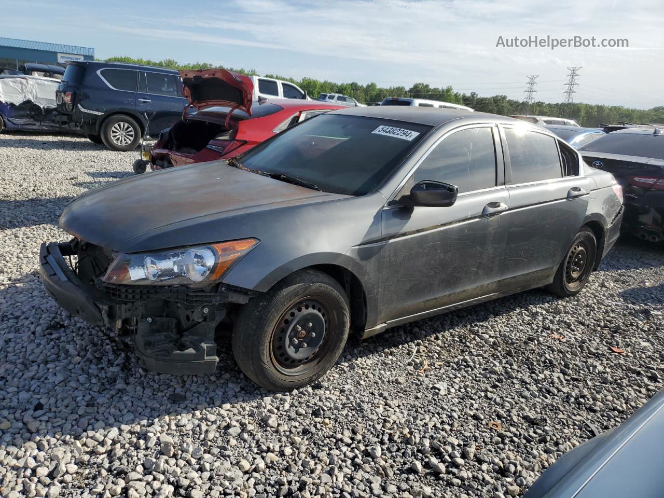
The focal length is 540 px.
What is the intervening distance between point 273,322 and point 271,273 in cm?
30

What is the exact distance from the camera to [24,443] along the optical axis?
2656mm

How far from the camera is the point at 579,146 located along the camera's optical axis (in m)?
10.1

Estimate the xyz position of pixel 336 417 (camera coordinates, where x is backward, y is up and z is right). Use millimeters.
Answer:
(-3121, -980, 29)

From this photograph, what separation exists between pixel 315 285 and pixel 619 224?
3.91 metres

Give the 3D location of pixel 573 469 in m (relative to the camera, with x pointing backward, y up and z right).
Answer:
(-1.81, -0.74, 0.81)

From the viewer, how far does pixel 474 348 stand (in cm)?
413

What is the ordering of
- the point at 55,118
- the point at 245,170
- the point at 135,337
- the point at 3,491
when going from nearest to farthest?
the point at 3,491, the point at 135,337, the point at 245,170, the point at 55,118

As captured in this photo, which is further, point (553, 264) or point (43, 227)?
point (43, 227)

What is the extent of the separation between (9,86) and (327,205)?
12.9 m

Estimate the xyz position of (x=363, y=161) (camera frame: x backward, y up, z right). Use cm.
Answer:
(-376, 61, 22)

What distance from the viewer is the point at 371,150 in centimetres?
384

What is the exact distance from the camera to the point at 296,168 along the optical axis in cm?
394

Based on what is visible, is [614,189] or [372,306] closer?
[372,306]

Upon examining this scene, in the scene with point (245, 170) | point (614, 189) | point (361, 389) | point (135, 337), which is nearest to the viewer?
point (135, 337)

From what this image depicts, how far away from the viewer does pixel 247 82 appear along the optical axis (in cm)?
605

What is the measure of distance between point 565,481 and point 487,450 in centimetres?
130

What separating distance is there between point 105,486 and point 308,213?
172 centimetres

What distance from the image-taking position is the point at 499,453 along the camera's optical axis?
9.70 ft

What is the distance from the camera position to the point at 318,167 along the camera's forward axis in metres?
3.87

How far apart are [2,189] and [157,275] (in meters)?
6.66

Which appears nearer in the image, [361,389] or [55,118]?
[361,389]

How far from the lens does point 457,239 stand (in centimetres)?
381
